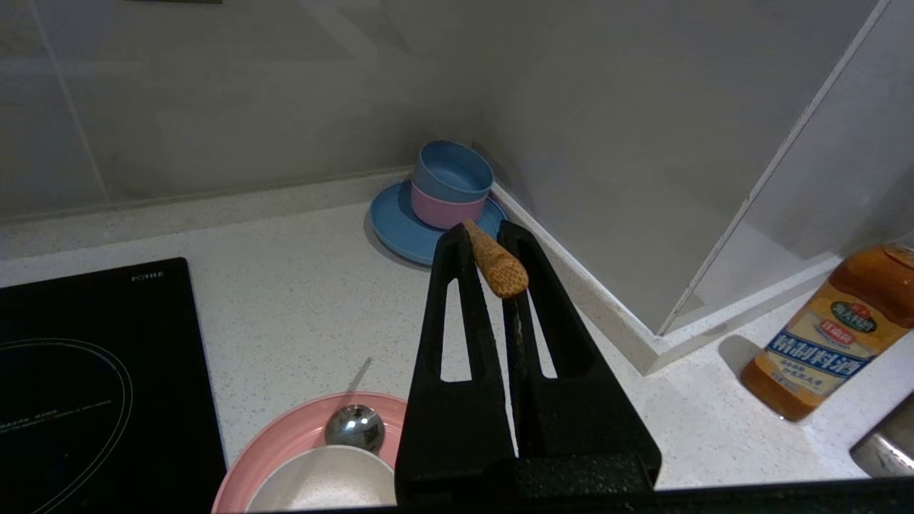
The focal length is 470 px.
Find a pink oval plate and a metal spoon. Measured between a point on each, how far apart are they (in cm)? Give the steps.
Pink oval plate: pixel (285, 436), depth ~ 39.5 cm
Metal spoon: pixel (355, 429), depth ~ 39.7 cm
Difference across the image ~ 5.9 cm
Depth difference = 39.7 - 39.5 = 0.2 cm
Total distance = sqrt(difference across the image**2 + depth difference**2) = sqrt(5.9**2 + 0.2**2) = 5.9 cm
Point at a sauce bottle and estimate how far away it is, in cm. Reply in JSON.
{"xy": [822, 343], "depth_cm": 45.1}
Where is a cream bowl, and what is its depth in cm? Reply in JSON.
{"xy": [322, 485], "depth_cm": 36.7}
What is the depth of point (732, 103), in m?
0.381
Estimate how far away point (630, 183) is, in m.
0.493
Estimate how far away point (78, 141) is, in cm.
50.6
